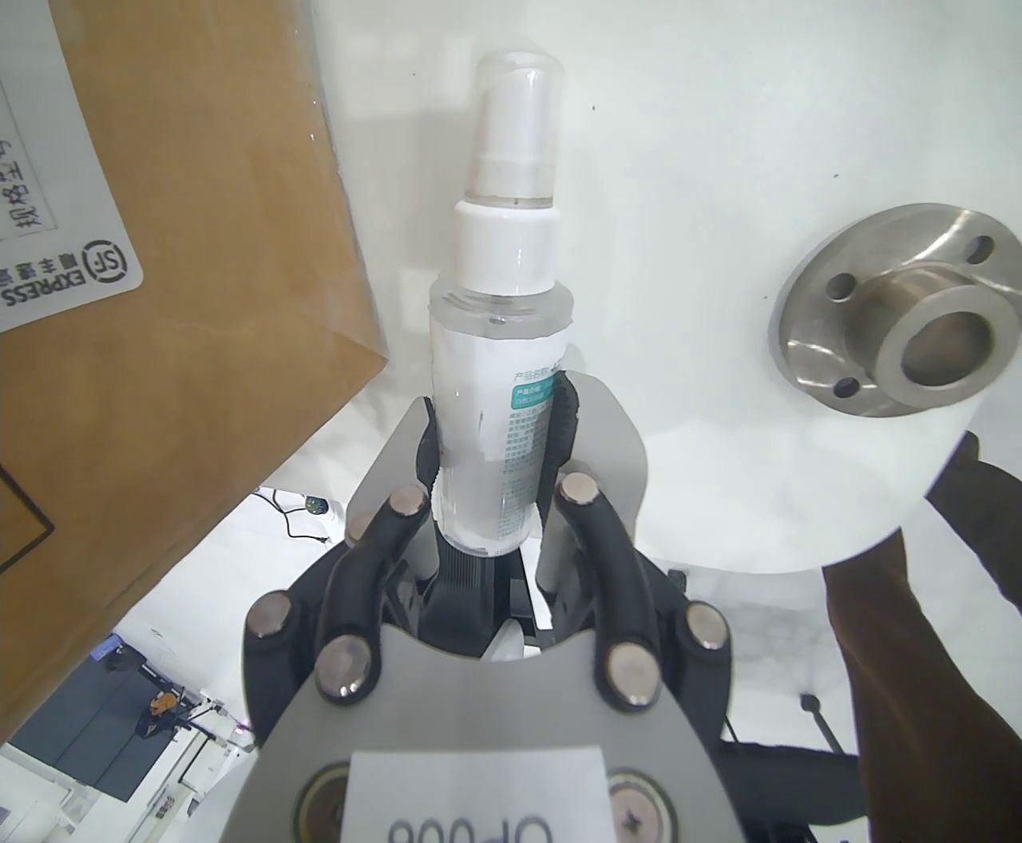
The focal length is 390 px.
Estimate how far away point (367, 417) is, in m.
0.18
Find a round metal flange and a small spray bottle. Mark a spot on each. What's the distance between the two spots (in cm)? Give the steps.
Round metal flange: pixel (903, 317), depth ≈ 7.6 cm
Small spray bottle: pixel (498, 314), depth ≈ 9.1 cm
Offset across the image ≈ 8.9 cm
Depth offset = 9.1 - 7.6 = 1.5 cm
Distance = √(offset across the image² + depth offset²) = √(8.9² + 1.5²) = 9.0 cm
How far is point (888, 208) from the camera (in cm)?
8.3
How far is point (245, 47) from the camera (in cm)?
8.0
